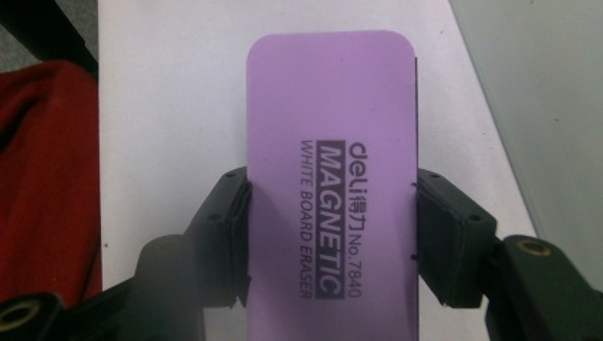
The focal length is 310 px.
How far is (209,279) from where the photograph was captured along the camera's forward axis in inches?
2.76

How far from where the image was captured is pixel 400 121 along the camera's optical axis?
0.262 feet

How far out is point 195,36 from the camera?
173mm

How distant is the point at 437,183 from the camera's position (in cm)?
8.1

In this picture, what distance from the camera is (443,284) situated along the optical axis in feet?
0.232

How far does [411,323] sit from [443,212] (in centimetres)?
3.1

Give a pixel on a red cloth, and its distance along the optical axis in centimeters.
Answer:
[43,185], 22.0 centimeters

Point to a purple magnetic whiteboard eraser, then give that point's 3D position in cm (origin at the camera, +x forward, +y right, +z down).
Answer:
(330, 121), at (8.1, 0.8, -1.3)

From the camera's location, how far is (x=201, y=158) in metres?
0.154

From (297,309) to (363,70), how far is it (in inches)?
2.52

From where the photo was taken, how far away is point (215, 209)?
71 mm

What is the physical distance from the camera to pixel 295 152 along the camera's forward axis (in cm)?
8.1

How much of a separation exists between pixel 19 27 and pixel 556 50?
459 mm

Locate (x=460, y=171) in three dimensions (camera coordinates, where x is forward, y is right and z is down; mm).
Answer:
(147, 76, 1)

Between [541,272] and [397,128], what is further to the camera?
[397,128]

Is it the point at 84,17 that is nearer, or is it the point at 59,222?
the point at 59,222

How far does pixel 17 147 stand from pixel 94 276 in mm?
121

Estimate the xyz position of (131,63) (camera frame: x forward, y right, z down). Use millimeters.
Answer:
(171, -95, -60)
